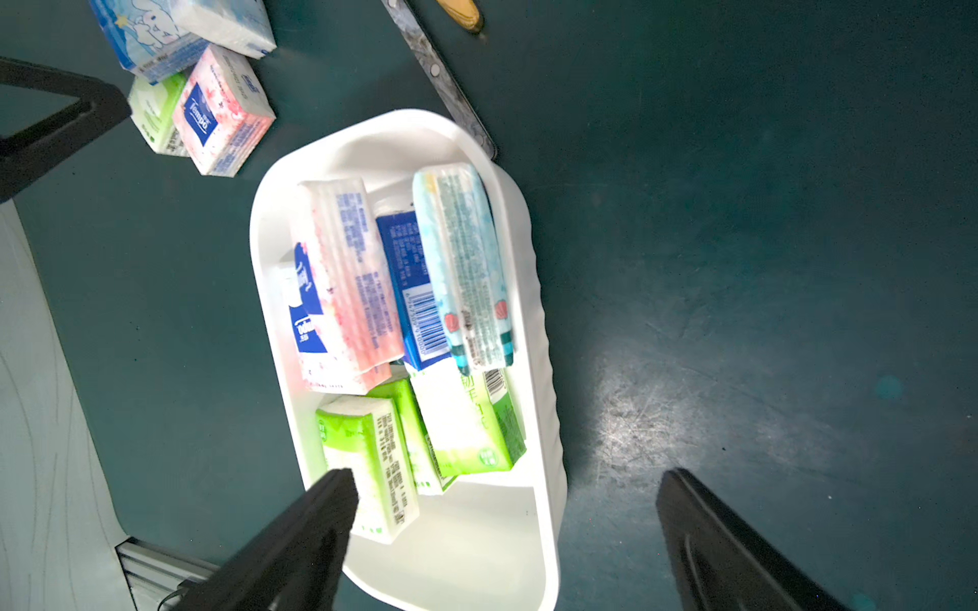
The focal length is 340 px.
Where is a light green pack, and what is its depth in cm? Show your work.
Location: (466, 404)
Endpoints: (452, 360), (485, 472)
Apparent size = √((485 − 452)² + (472 − 360)²) = 117 px
Physical size ≈ 6.6 cm
Depth = focal length × physical size / apparent size = 340 × 6.6 / 117 = 19.2 cm
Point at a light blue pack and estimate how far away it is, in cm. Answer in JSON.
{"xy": [154, 47], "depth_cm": 24.3}
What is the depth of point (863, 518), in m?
0.161
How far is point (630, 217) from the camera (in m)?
0.181
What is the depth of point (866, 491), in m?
0.159
